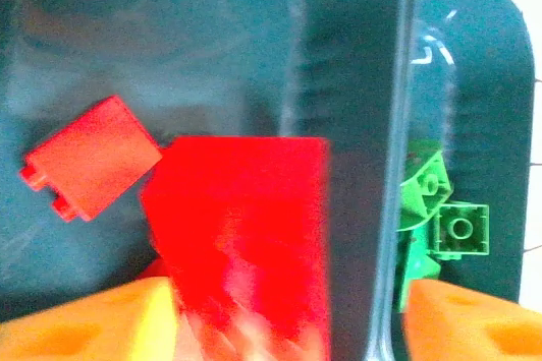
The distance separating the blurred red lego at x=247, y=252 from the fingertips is 19 millimetres.
